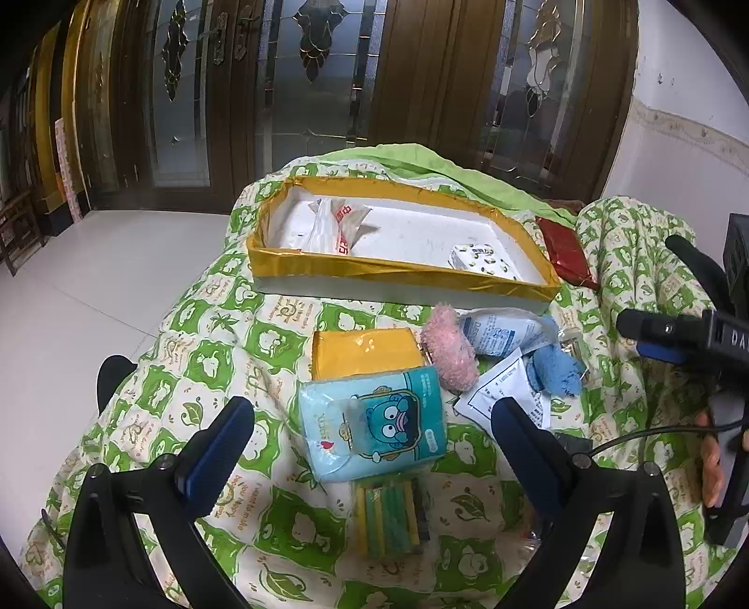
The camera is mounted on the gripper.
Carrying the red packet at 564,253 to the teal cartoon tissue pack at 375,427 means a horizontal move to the left in the frame.
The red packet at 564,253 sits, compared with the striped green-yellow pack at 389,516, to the right in the photo.
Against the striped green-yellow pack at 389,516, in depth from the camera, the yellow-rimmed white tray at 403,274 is farther.
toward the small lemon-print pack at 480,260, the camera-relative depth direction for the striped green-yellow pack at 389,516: farther
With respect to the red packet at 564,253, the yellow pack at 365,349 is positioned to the left in the frame.
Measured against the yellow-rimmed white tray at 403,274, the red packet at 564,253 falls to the right in the image.
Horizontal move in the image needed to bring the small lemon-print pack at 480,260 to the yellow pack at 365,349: left.
